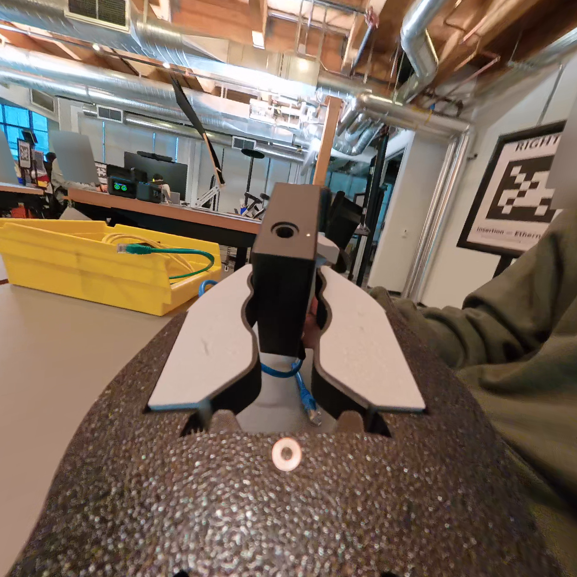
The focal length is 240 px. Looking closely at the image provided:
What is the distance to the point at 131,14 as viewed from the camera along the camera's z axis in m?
2.728

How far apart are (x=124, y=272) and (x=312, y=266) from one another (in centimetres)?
36.7

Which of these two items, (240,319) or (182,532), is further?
(240,319)

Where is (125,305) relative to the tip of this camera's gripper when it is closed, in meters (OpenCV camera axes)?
(-0.257, 0.037, 0.240)

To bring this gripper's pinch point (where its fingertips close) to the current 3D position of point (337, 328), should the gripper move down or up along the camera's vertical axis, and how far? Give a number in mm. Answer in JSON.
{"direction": "down", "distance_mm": 25}

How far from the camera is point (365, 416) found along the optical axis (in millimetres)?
63

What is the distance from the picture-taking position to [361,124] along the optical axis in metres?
3.829

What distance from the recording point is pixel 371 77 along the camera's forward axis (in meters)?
3.457

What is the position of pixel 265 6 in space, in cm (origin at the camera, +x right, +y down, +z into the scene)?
(-27.2, -334.3, 286.6)

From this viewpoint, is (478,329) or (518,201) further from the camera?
(518,201)

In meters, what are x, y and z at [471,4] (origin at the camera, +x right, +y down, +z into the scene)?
(1.945, -3.006, 2.566)

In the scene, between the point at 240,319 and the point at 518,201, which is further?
the point at 518,201

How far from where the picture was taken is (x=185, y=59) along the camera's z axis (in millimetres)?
3054

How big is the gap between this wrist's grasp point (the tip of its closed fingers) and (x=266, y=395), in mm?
170

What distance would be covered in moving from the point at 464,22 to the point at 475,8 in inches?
5.83

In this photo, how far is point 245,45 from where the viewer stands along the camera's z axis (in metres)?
2.965

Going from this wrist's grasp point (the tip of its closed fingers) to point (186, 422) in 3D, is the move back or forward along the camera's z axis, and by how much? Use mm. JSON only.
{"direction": "back", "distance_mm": 85}

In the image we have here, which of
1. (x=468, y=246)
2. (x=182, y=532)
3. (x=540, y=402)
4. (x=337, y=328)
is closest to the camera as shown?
(x=182, y=532)

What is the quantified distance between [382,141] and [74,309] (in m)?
0.916

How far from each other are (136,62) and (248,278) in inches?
259.30

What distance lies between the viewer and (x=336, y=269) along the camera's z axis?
0.225m

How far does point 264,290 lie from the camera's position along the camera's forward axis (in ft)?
0.356

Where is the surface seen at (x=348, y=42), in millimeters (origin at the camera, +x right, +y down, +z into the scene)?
(776, -3164, 3118)

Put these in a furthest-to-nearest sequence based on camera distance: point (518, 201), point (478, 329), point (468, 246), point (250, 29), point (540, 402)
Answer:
point (250, 29), point (468, 246), point (518, 201), point (478, 329), point (540, 402)

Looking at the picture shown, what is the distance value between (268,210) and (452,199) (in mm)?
4204

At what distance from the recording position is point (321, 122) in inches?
171.52

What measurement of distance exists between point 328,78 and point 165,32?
1986 mm
